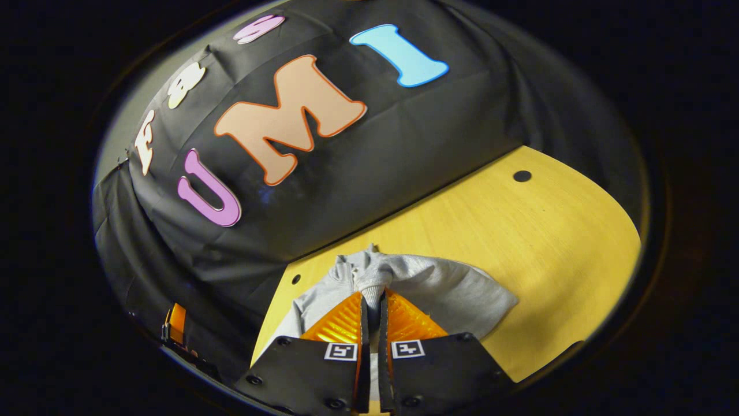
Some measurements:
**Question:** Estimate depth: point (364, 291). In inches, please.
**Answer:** 4.9 in

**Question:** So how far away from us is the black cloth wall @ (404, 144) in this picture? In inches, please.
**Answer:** 19.0 in

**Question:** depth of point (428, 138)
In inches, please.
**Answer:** 18.4 in

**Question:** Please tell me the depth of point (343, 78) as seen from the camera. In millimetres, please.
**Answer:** 389 mm

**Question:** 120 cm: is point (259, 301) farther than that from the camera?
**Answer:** No

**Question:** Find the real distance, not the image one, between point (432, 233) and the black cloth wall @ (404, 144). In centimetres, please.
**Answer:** 28.6 cm

